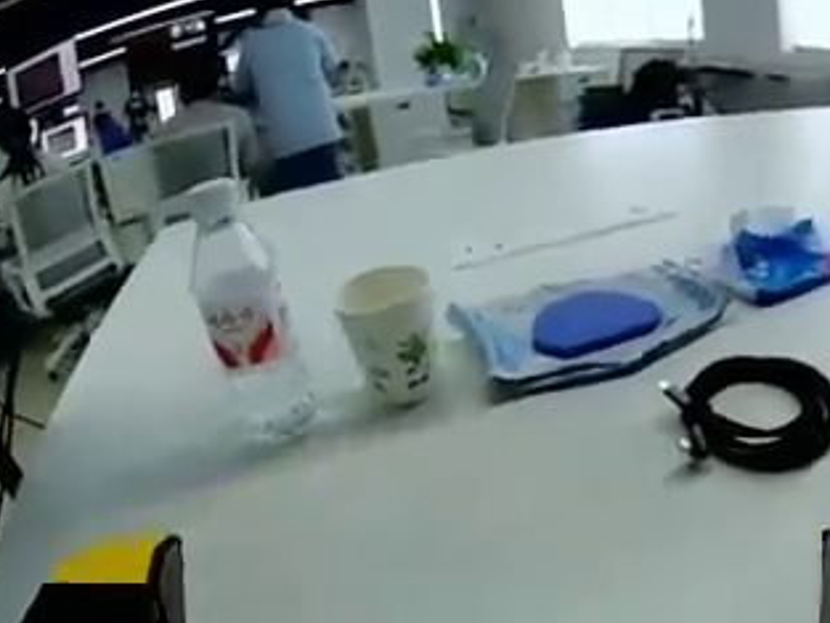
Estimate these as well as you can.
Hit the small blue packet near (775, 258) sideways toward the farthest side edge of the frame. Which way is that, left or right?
left
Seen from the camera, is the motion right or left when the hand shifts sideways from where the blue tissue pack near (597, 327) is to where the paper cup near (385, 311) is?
left
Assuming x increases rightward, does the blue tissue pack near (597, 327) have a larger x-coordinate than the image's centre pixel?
yes
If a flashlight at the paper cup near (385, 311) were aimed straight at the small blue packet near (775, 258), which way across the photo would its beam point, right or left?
right
